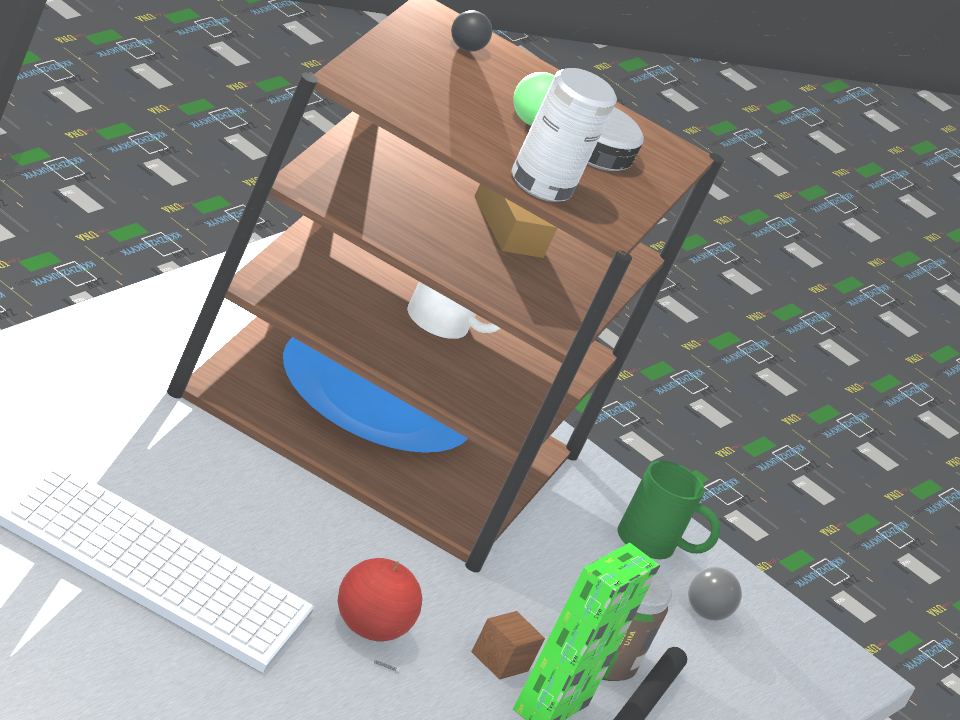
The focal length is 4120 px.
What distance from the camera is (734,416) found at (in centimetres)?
651.1

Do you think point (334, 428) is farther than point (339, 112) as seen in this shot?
No

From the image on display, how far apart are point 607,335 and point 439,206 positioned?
2.296m

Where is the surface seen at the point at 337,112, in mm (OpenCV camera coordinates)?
(-236, -410, 6835)

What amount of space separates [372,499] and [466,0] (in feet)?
10.114

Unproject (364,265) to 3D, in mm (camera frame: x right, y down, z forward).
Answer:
(-123, -101, 4398)

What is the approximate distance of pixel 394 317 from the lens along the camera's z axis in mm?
4332

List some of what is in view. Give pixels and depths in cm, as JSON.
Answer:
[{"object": "keyboard", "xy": [156, 565], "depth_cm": 401.4}, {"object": "can", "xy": [564, 134], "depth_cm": 405.5}]

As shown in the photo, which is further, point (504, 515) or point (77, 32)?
point (77, 32)

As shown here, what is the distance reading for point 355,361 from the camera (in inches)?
166.45

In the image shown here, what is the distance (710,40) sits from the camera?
24.738ft

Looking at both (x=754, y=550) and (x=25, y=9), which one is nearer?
(x=25, y=9)

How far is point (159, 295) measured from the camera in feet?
14.646

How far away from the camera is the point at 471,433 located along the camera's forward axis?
420.4 cm

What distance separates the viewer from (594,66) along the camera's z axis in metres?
7.358

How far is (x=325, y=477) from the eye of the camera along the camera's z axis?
4286 mm

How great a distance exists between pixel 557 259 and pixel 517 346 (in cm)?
13.4

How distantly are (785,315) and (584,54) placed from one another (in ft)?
2.545
